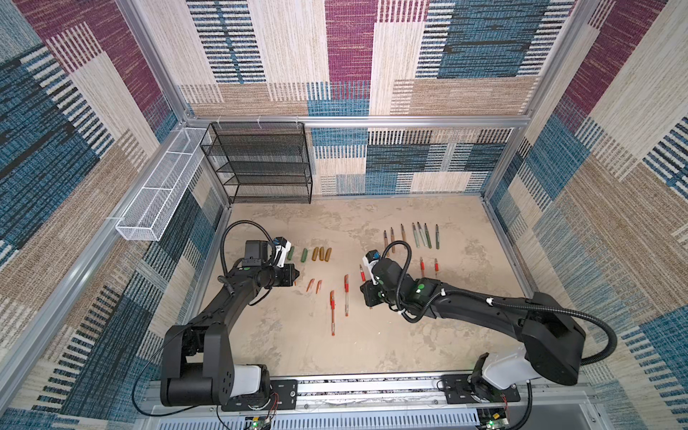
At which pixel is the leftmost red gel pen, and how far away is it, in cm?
(333, 302), 91.0 cm
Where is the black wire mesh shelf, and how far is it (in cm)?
(256, 162), 111.2 cm
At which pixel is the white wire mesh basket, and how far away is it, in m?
(148, 215), 0.719 m
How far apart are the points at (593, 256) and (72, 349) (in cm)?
125.2
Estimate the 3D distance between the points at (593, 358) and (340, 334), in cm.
60.6
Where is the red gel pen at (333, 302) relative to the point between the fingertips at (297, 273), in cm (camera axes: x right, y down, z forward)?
11.7, 10.0, 1.3
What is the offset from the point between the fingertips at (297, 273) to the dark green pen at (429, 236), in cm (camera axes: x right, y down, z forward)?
49.0, -11.4, 18.5
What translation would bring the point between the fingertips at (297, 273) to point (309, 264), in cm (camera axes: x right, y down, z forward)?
2.3, -1.3, 12.3
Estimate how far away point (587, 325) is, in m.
0.755
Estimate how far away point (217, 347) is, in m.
0.428
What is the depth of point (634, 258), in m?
0.625
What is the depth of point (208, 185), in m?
1.127
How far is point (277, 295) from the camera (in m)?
0.941
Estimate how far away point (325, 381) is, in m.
0.782
